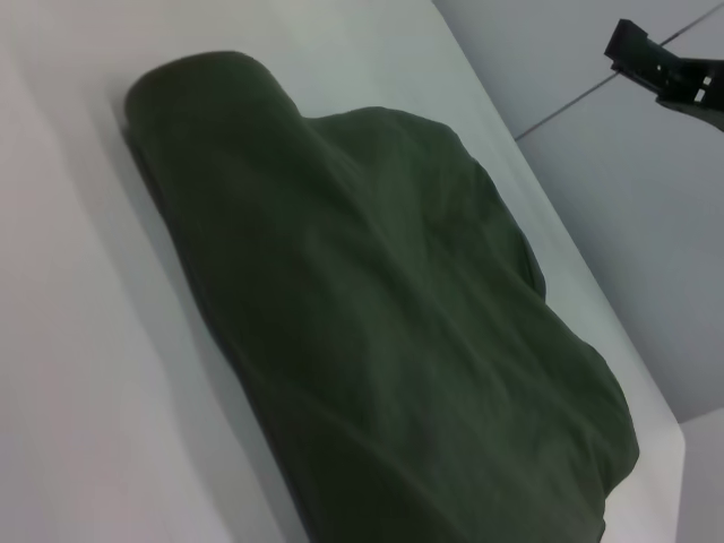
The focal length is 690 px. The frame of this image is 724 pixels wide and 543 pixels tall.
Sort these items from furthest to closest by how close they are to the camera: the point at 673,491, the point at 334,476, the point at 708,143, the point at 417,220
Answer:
the point at 708,143
the point at 673,491
the point at 417,220
the point at 334,476

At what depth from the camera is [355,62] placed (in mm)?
500

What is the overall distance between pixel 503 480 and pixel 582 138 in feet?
2.118

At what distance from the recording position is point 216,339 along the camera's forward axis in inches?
9.50

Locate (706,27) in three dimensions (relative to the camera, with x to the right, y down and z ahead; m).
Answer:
(0.384, -0.272, 0.760)

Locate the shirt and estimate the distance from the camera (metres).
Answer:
(385, 328), 0.258 metres

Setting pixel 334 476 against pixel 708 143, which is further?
pixel 708 143

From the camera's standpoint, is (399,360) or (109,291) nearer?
(109,291)

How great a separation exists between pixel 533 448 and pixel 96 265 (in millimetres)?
213

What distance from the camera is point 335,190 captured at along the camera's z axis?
261mm

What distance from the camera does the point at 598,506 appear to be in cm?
34.9

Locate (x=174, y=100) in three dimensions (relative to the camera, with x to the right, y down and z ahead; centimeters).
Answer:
(-6.6, -6.4, 25.3)

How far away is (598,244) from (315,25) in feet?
1.665

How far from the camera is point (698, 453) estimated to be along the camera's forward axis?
81.2 centimetres

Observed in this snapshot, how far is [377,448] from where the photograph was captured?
0.744 ft

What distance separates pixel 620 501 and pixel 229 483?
374mm

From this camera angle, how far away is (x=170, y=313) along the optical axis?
0.759ft

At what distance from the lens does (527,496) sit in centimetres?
28.2
